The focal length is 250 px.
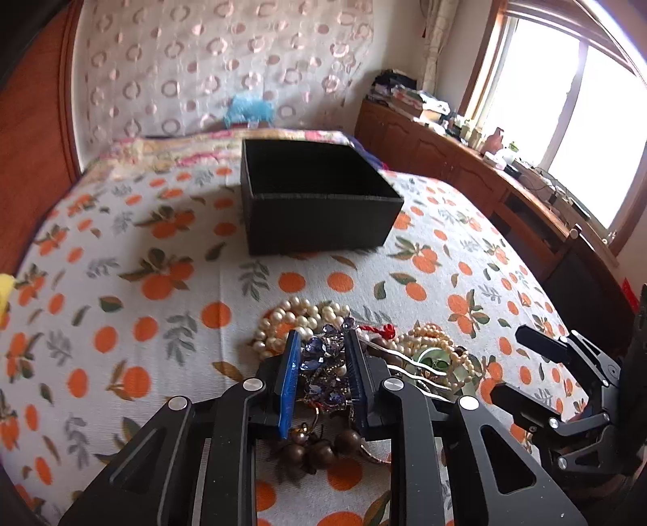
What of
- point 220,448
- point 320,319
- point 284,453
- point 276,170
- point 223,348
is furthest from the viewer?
point 276,170

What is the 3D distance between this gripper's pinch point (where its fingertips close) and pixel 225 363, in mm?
62

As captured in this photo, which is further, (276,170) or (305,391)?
(276,170)

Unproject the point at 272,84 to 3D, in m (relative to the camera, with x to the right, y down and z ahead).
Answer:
(-0.399, -1.497, 1.502)

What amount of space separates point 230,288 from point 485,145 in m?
1.724

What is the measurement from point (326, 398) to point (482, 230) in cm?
36.5

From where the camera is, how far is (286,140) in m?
0.242

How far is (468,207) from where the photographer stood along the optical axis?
0.384 metres

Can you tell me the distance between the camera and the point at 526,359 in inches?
7.25

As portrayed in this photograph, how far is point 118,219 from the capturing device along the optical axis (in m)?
0.189

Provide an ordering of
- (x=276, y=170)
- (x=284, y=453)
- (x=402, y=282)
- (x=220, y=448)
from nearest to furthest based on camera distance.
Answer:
(x=220, y=448) → (x=284, y=453) → (x=402, y=282) → (x=276, y=170)

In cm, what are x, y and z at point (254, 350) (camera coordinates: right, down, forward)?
(-4.3, 4.7, 14.6)

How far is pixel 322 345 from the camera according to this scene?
5.11 inches

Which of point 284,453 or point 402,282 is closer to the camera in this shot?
point 284,453

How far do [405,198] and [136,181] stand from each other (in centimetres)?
37.1

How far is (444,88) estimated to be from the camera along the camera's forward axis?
4.718 ft

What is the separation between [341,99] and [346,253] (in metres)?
2.130

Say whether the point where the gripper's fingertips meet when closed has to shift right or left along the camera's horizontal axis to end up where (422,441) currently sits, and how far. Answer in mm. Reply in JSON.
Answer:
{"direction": "right", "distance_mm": 27}

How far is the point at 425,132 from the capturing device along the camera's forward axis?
4.452 feet

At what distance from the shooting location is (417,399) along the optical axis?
0.228 ft

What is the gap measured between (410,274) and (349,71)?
2158mm

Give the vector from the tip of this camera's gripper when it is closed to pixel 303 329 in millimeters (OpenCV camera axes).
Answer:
(-12, -3, 15)

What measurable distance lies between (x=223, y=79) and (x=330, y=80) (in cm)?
86.0

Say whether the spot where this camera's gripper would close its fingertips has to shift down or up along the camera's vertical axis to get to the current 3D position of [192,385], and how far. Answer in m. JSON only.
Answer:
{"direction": "down", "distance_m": 0.029}

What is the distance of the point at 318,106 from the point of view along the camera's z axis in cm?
172.8

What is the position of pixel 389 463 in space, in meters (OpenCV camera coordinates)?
(0.037, 0.106, 0.107)

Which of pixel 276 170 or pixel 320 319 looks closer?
pixel 320 319
